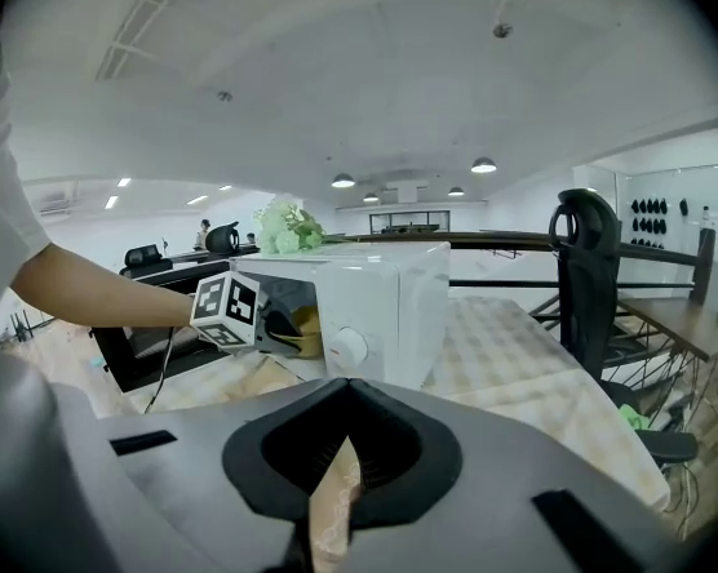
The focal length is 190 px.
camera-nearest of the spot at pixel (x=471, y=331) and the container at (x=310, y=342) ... the container at (x=310, y=342)
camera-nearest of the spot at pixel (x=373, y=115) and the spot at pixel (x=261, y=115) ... the spot at pixel (x=261, y=115)
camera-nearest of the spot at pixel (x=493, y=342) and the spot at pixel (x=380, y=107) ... the spot at pixel (x=493, y=342)
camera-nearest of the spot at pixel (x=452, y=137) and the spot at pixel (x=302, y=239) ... the spot at pixel (x=302, y=239)
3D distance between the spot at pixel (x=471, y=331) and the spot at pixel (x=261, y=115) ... 4.39 metres
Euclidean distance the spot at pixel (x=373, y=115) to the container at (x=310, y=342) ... 4.84 metres
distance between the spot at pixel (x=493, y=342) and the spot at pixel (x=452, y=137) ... 5.67 metres
